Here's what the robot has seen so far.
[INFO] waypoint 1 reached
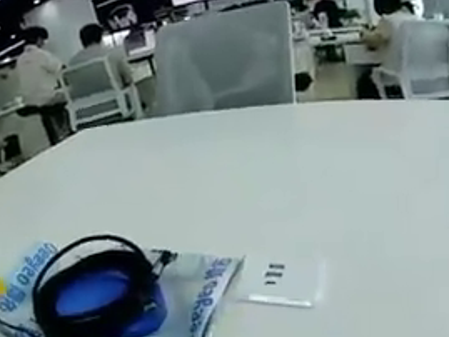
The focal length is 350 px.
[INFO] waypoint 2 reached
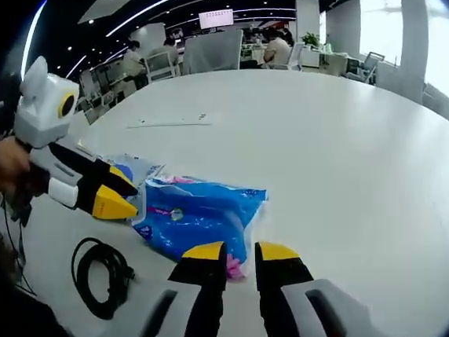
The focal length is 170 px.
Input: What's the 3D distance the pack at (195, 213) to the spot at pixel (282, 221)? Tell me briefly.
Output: Straight line: 100 millimetres.
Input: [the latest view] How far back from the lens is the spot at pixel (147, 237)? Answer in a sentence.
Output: I'd estimate 161 millimetres.
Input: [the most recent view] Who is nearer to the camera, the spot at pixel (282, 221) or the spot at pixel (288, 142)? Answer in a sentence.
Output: The closer one is the spot at pixel (282, 221).
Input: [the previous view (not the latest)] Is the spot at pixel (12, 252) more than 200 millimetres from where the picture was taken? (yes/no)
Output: yes
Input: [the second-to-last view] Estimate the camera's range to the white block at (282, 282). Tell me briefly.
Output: About 271 millimetres from the camera.
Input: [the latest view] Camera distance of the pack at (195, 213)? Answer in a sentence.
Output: I'd say 164 millimetres.
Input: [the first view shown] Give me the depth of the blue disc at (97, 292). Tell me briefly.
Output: Around 264 millimetres.
